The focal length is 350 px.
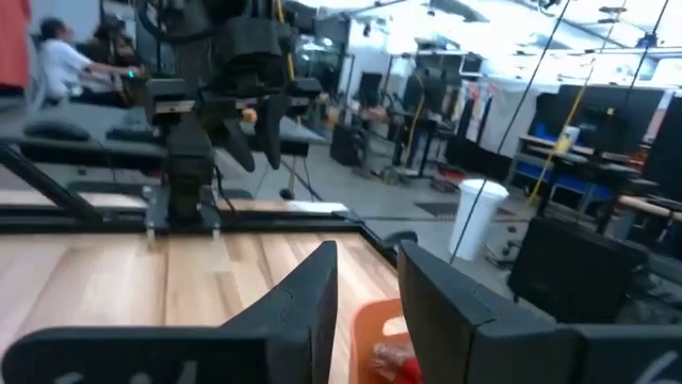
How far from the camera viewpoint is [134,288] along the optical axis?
17.86 inches

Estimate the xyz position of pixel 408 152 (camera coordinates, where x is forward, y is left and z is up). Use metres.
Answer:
(4.737, -0.957, 0.569)

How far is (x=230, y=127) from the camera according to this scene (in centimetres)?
35.7

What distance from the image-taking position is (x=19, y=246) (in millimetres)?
493

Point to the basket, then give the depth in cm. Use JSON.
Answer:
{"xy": [375, 333], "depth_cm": 32.3}

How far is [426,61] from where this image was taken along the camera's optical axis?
4.923 m

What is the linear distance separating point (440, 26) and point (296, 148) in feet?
15.637

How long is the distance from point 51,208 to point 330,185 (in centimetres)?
341.3

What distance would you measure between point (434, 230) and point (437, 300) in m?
3.267

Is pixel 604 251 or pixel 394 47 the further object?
pixel 394 47

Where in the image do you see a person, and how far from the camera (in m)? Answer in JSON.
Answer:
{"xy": [59, 64], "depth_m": 2.724}

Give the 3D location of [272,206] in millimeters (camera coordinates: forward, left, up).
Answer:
(792, 153, -30)

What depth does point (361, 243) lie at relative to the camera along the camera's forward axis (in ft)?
2.377

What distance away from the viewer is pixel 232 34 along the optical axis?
32.3 cm

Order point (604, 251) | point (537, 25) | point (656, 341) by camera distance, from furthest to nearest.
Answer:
point (537, 25), point (604, 251), point (656, 341)

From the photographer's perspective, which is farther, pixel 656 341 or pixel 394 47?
pixel 394 47

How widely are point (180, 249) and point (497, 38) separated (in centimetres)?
538.4

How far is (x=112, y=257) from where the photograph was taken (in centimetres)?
51.0

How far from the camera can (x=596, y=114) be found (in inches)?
93.92
